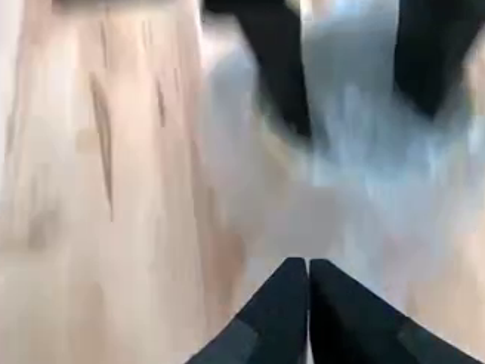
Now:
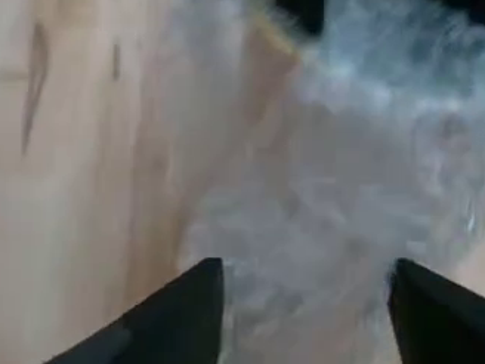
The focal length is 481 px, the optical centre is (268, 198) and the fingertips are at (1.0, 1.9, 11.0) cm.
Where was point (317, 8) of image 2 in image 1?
[304, 120]
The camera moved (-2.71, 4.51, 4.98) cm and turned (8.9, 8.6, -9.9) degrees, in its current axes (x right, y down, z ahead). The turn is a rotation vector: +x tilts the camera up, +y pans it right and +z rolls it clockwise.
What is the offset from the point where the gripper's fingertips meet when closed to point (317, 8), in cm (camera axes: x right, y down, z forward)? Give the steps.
In image 1: (304, 120)
Lens distortion: small
Corrected for the turn = (304, 120) rotated by (-8.9, -8.6, 9.9) degrees = (238, 196)
Parallax in y = 196 - 8 = 188 px
Pixels from centre = 196 - 198 = -2 px
Depth = (focal length * move down - pixels from centre * move ahead) / parallax = (481 * 4.51 - (-2) * 4.98) / 188 = (2169.31 - (-9.96)) / 188 = 2179.27 / 188 = 11.6 cm
Right of the camera = (x - centre x) * depth / focal length = (317 - 268) * 11.6 / 481 = 1.2 cm
Down from the camera = (y - centre y) * depth / focal length = (8 - 198) * 11.6 / 481 = -4.6 cm
Offset = (right, down, depth) - fingertips = (1.2, -4.6, 11.6) - (1.0, 1.9, 11.0) = (0.2, -6.5, 0.6) cm
Would the fingertips close on that exact spot? no
